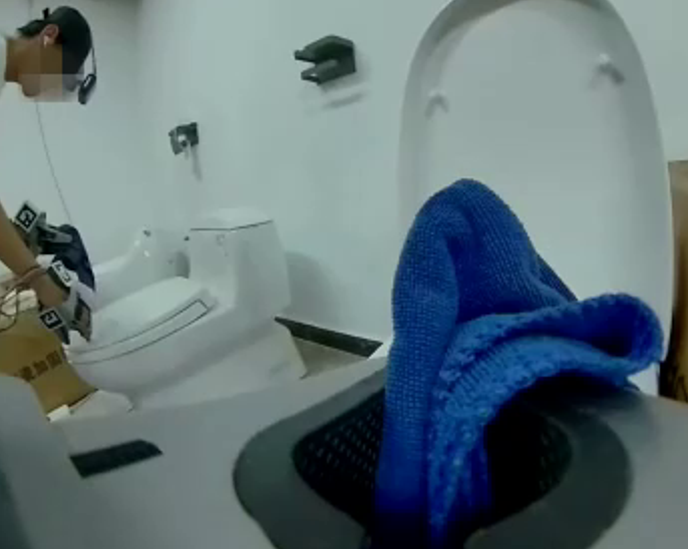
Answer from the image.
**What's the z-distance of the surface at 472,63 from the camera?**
36.5cm

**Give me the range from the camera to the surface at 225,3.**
118.3cm

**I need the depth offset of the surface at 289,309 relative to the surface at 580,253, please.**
121.3cm

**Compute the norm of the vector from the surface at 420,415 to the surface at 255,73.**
145.9cm

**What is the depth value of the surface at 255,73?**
116.1cm

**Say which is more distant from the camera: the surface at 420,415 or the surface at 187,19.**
The surface at 187,19

